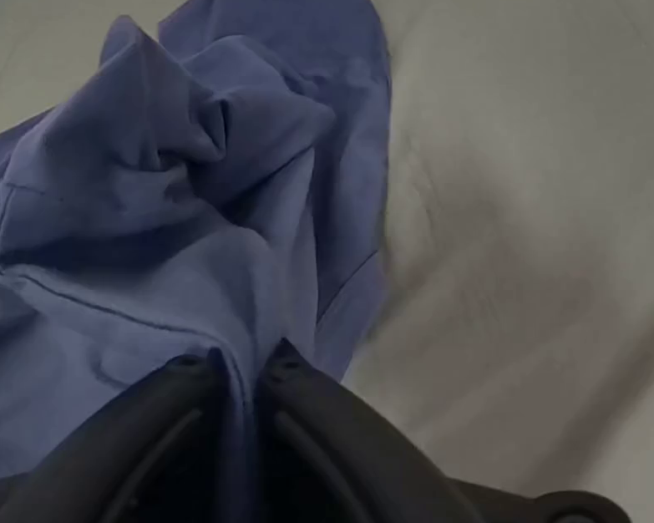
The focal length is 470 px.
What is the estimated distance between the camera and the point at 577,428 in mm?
191

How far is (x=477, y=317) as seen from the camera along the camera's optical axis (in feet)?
0.736

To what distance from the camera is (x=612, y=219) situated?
0.720 ft

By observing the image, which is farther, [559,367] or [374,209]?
[374,209]

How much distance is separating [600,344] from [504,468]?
2.70 inches

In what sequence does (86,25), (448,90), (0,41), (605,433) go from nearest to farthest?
(605,433) < (448,90) < (86,25) < (0,41)

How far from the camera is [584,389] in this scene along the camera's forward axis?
196 mm

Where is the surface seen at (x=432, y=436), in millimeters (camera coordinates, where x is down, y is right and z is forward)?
(80, 48, 208)

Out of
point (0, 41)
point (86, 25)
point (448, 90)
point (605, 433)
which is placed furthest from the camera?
point (0, 41)

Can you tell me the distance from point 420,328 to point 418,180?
3.31 inches

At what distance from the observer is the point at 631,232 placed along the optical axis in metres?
0.214

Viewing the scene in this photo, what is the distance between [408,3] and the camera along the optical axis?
32.4 cm

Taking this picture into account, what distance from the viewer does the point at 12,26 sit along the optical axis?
58.2cm

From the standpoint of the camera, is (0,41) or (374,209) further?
(0,41)

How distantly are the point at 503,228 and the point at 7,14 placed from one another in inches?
33.89

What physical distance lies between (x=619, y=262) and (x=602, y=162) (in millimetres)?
57

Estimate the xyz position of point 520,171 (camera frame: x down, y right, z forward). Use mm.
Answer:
(-43, 107, 246)

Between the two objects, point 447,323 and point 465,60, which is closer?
point 447,323

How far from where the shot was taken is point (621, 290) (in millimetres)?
207

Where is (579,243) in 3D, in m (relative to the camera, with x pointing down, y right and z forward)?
(-0.002, 0.126, 0.222)

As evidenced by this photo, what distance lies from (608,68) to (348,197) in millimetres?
183

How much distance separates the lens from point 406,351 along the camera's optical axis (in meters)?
0.228

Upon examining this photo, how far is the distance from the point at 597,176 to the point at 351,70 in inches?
6.78
